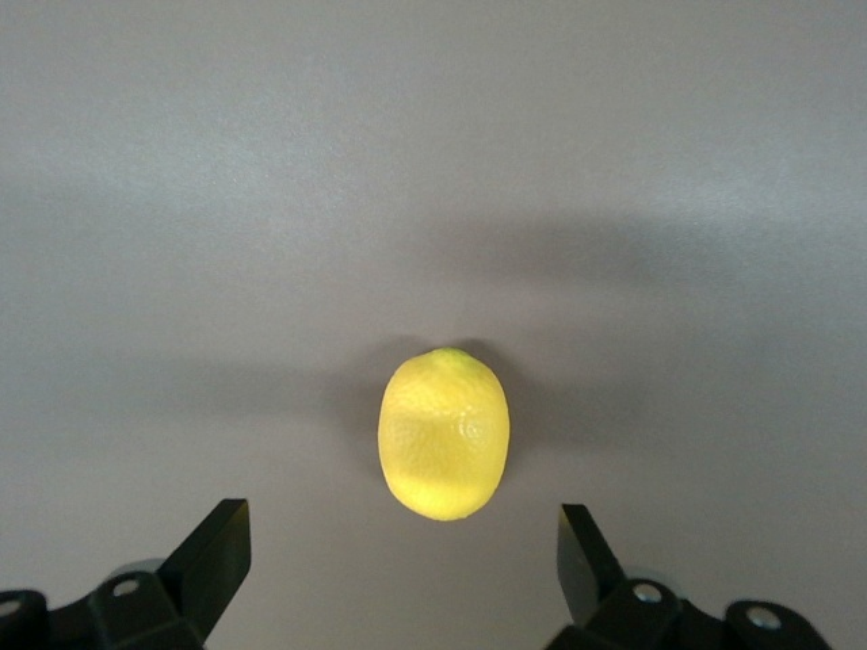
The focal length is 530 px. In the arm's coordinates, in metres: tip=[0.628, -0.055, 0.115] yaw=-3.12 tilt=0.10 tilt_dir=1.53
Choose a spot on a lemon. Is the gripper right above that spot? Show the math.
Lemon: at (443, 416)
Spot straight below the gripper: (415, 445)
Error right in the image ~ 0.012 m
Error up in the image ~ 0.013 m
Image right, in the arm's axes = (cos(yaw), sin(yaw)) = (cos(-3.12), sin(-3.12)) = (-1.000, -0.022)
Image up, in the arm's axes = (-sin(yaw), cos(yaw)) = (0.022, -1.000)
Move = error right * image right + error up * image up = 0.012 * (-1.000, -0.022) + 0.013 * (0.022, -1.000) = (-0.012, -0.013) m
New position = tip + move = (0.628, -0.055) + (-0.012, -0.013) = (0.616, -0.068) m
Distance to move = sqrt((-0.012)**2 + (-0.013)**2) = 0.018 m
Lined up (within 0.02 m)? 0.018 < 0.02, so yes
